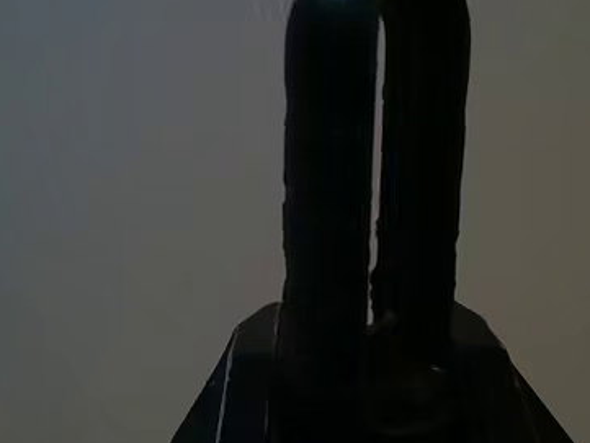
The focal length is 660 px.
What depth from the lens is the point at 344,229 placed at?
0.067 meters

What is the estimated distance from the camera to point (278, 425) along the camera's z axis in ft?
0.244

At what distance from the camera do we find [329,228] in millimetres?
67

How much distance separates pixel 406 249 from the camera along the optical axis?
74 millimetres

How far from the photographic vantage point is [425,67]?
0.230 ft

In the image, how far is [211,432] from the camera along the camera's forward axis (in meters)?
0.071

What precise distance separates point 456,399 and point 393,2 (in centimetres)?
4.4

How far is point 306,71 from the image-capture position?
6.5cm

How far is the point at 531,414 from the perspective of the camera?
2.91 inches

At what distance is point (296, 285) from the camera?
7.1cm

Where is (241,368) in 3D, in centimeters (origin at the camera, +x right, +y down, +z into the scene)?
(-0.6, 1.7, 7.9)

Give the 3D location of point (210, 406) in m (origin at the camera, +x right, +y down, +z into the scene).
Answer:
(-0.010, 0.021, 0.075)

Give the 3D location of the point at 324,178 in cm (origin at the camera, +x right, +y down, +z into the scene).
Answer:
(0.3, -0.4, 6.6)
